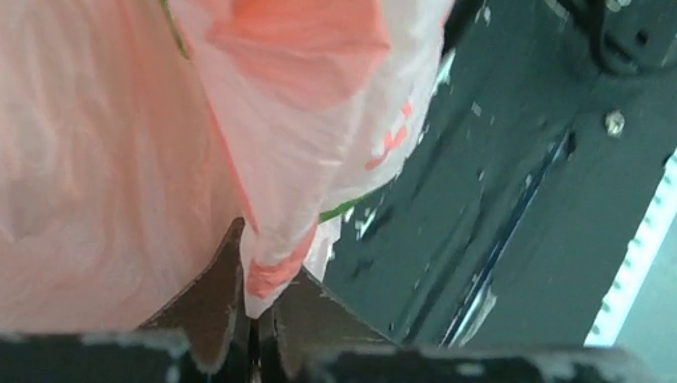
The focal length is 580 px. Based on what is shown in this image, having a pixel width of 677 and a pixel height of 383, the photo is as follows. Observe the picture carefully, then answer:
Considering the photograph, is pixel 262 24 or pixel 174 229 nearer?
pixel 262 24

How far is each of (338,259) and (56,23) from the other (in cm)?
12.0

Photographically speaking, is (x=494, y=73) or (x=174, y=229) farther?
(x=494, y=73)

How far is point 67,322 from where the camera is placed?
0.160 meters

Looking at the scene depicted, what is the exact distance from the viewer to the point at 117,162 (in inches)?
6.22

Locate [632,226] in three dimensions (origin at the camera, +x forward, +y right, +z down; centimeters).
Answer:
(26.0, 12.3, 1.4)

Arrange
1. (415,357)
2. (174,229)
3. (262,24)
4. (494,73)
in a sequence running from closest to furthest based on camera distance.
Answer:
(415,357)
(262,24)
(174,229)
(494,73)

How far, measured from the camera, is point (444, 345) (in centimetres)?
22.1

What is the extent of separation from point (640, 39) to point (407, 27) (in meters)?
0.217

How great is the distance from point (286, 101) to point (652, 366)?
0.240m

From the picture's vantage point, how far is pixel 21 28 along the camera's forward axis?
144 millimetres

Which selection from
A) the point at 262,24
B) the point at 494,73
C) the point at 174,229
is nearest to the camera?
the point at 262,24

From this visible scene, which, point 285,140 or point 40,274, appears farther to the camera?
point 40,274

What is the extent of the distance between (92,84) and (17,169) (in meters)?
0.031

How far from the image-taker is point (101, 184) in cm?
15.8

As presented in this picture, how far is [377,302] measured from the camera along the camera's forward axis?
212mm

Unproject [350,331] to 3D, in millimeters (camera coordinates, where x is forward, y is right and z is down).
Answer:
(82, 1, 19)

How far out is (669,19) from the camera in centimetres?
27.0

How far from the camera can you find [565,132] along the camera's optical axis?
24.9cm

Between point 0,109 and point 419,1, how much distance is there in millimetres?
116

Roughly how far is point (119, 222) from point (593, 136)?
196 millimetres

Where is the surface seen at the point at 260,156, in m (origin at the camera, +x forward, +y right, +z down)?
(0.086, -0.012, -0.005)

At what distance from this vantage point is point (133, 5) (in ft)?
0.491
